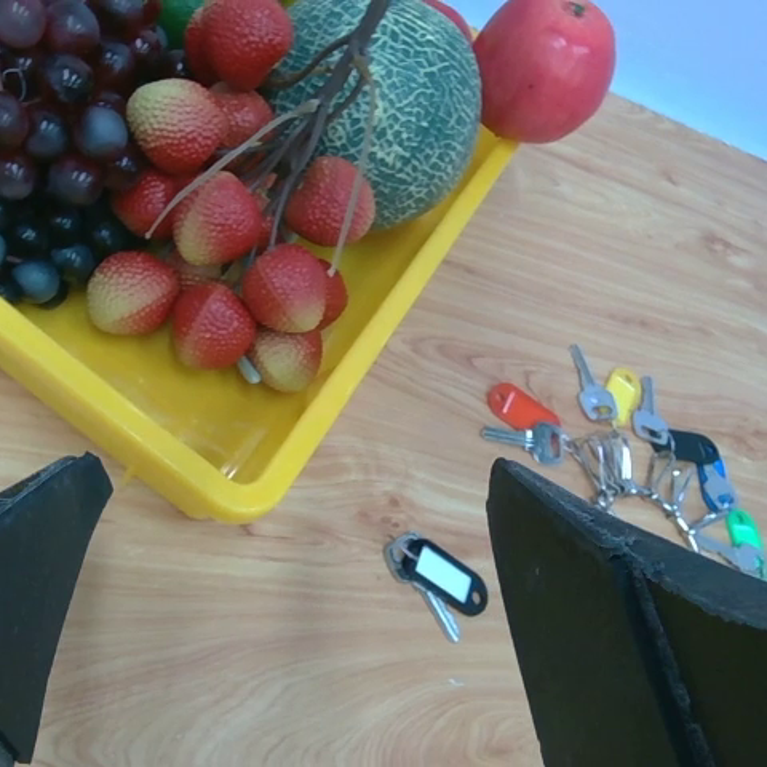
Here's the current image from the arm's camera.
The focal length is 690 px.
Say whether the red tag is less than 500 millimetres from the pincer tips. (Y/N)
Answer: Y
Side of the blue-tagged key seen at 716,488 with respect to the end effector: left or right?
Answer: right
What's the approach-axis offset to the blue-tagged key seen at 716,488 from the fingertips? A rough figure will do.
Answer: 143 millimetres
